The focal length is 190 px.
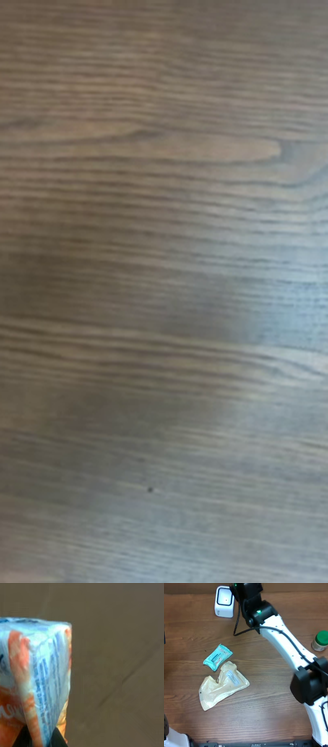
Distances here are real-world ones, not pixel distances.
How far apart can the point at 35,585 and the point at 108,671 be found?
5.43 inches

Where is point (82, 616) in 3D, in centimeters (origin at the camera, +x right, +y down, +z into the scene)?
(-0.1, -5.5, 21.4)

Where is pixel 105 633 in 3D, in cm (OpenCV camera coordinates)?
(2.5, -3.6, 22.4)

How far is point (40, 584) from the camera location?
0.20 meters

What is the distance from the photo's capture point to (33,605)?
0.21m

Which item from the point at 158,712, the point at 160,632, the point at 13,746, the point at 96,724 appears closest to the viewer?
the point at 13,746

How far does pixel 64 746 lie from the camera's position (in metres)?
0.07

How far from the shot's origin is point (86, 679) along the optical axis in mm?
262

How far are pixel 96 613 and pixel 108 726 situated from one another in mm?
186

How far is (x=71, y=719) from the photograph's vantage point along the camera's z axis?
0.31m

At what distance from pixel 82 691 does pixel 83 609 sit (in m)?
0.12

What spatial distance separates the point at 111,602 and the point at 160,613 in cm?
5.1

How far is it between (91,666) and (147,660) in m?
0.07

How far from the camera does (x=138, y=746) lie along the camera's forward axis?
335mm

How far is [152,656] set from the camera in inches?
9.36

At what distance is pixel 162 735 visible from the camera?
315 millimetres

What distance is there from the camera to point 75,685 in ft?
0.88

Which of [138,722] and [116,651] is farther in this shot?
[138,722]

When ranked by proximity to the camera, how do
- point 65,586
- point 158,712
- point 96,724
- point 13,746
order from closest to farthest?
point 13,746 → point 65,586 → point 158,712 → point 96,724

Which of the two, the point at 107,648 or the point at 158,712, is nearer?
the point at 107,648

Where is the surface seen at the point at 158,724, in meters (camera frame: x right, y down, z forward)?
(0.111, 0.088, 0.301)

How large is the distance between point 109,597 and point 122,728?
208 mm

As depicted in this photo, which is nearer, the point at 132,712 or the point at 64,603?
the point at 64,603
